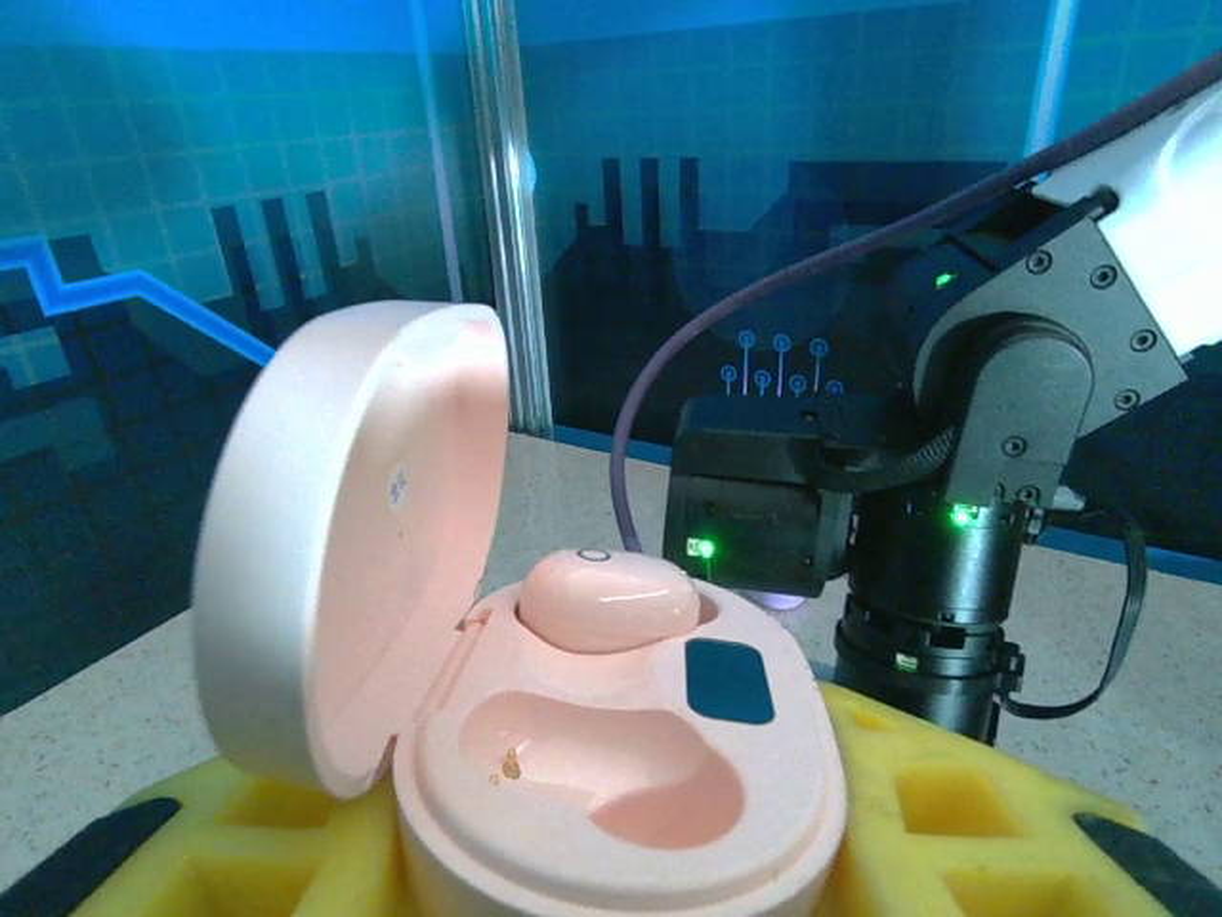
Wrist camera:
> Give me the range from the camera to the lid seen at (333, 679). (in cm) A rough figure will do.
7 cm.
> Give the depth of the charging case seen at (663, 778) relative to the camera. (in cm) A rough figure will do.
7 cm, roughly.
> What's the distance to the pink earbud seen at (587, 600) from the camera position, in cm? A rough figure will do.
That's 9 cm.
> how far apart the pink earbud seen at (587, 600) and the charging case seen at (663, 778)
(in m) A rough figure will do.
Best guess: 0.02 m.
